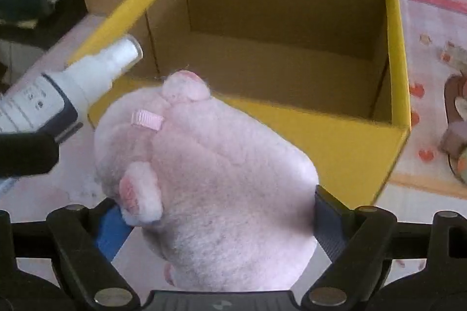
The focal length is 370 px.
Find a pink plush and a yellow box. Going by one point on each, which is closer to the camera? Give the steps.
Pink plush: at (208, 180), depth ~ 10.5 cm
Yellow box: at (398, 53), depth ~ 24.6 cm
Comparison: 10.5 < 24.6
Answer: pink plush
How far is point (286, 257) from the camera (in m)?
0.12
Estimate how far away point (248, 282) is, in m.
0.11
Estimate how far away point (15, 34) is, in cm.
54.8
